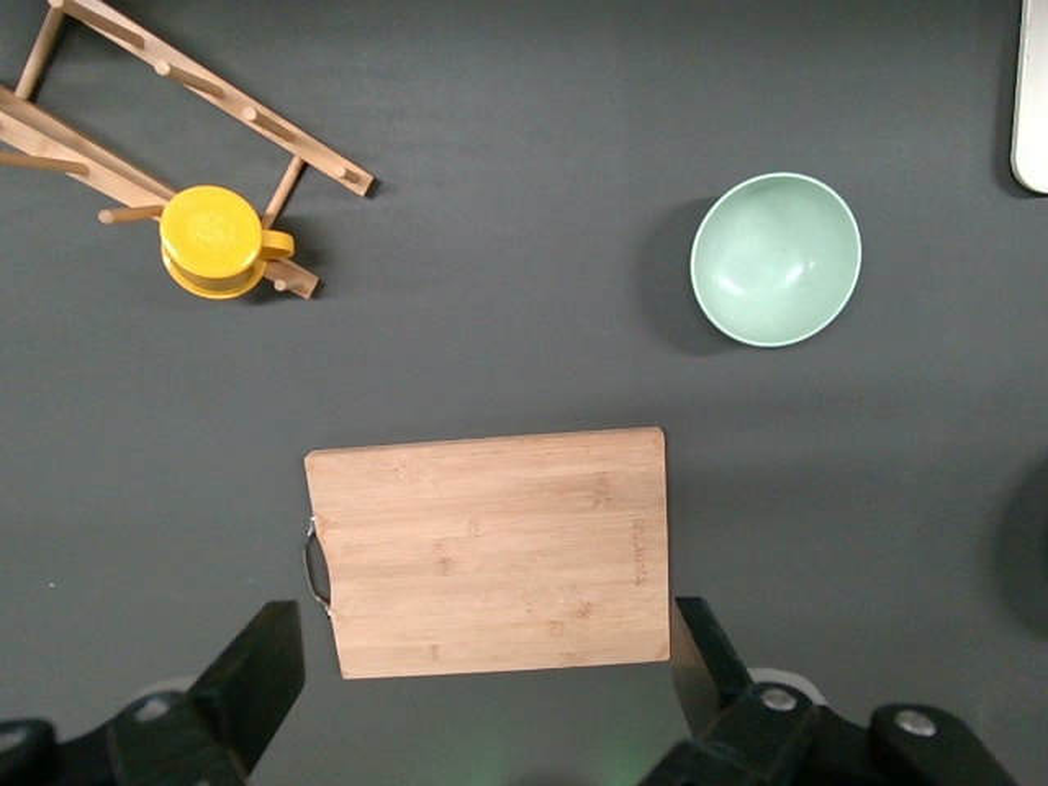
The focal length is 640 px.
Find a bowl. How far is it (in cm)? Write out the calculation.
Pixel: (776, 249)
Opposite edges: (776, 174), (776, 346)
Size in the image = 346 - 174 = 172 px
True size ~ 13.7 cm
Depth = focal length * true size / size in the image = 640 * 13.7 / 172 = 51.0 cm
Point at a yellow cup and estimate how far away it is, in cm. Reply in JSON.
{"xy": [216, 246], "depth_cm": 45.2}
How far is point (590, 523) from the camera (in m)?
0.594
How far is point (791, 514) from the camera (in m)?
0.605
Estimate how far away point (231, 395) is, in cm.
58.4
